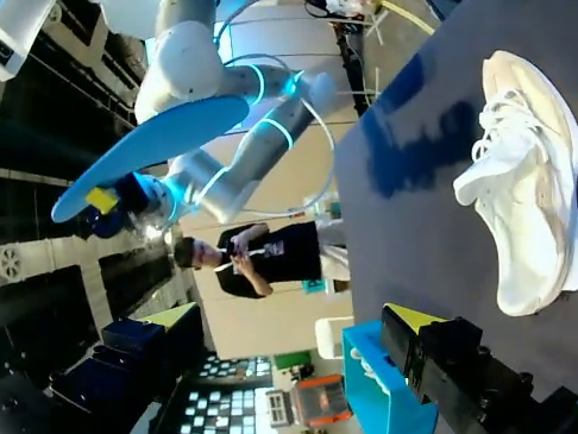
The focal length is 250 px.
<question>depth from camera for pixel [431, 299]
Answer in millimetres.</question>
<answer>Roughly 464 mm.</answer>
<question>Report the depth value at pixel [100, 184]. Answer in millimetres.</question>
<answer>Roughly 213 mm.</answer>
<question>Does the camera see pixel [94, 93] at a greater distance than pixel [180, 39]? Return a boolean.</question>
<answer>True</answer>
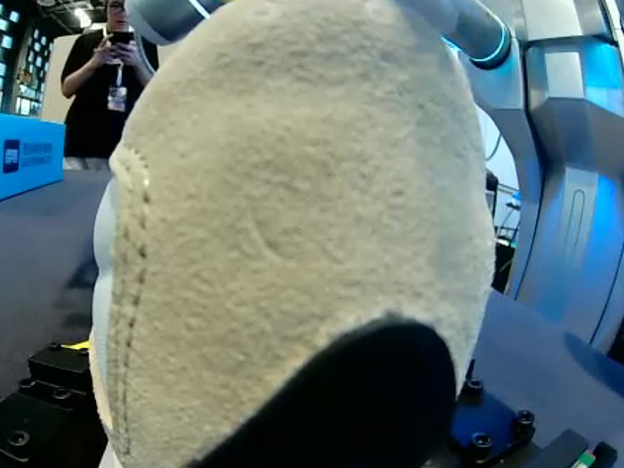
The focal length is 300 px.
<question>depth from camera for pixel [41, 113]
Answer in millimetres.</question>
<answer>Roughly 1671 mm.</answer>
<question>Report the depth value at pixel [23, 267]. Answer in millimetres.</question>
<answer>Roughly 145 mm.</answer>
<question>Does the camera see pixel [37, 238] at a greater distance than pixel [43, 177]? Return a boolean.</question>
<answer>False</answer>
